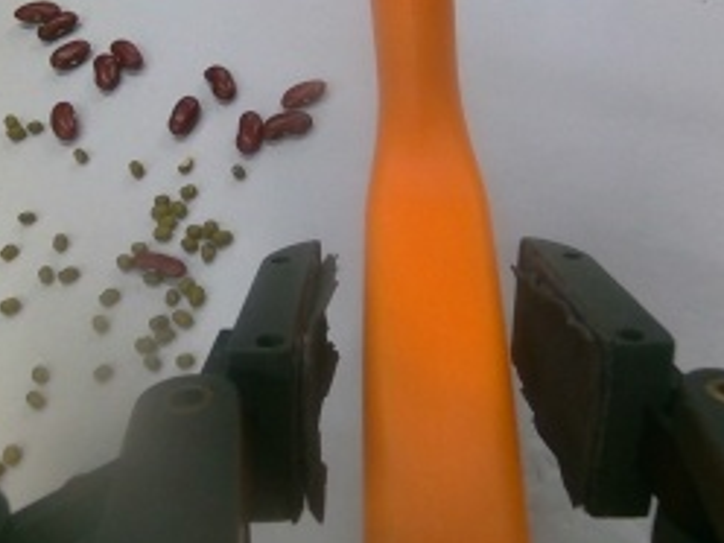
[request] Give me the depth of the point at (713, 240). (Unit: centimetres) Just the number.
[reply] 17.0
[request] Tell me the distance between the camera and the point at (126, 290). (Unit: centimetres) Just the number.
[reply] 18.4
[request] distance camera the point at (214, 322)
(Unit: centimetres) Just the number.
[reply] 17.6
